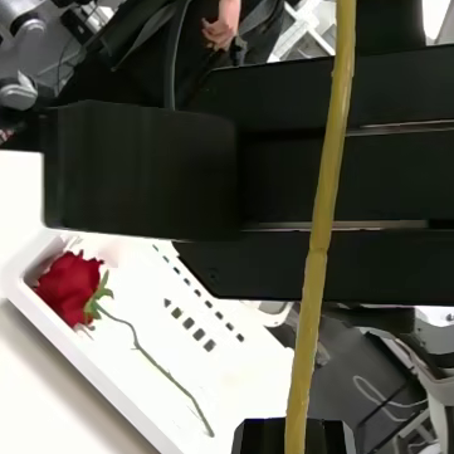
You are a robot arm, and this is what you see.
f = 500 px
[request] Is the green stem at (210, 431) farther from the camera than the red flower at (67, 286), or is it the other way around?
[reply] The green stem.
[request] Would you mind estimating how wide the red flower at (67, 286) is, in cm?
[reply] 6.4 centimetres.
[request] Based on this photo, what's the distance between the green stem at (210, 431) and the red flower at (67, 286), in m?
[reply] 0.282 metres.
